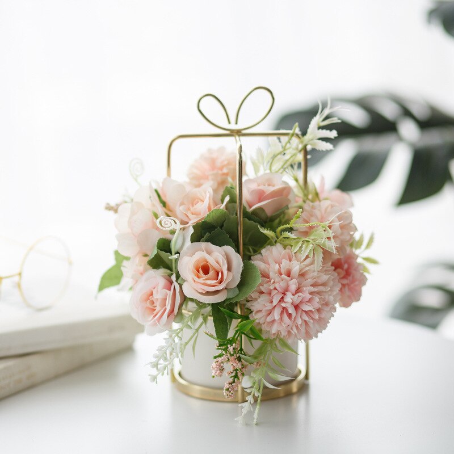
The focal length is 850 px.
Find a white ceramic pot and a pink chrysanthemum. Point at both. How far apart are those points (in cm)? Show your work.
White ceramic pot: pixel (207, 352), depth ≈ 57.6 cm
Pink chrysanthemum: pixel (292, 294), depth ≈ 52.6 cm
Difference across the image ≈ 6.9 cm
Depth difference = 57.6 - 52.6 = 5.0 cm
Distance = √(difference across the image² + depth difference²) = √(6.9² + 5.0²) = 8.5 cm
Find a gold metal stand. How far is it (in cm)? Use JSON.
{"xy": [239, 134], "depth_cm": 58.1}
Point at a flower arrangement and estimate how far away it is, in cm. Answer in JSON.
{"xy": [235, 284], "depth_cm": 52.8}
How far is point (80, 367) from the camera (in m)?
0.651
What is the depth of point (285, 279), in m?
0.527
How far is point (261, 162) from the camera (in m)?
0.582
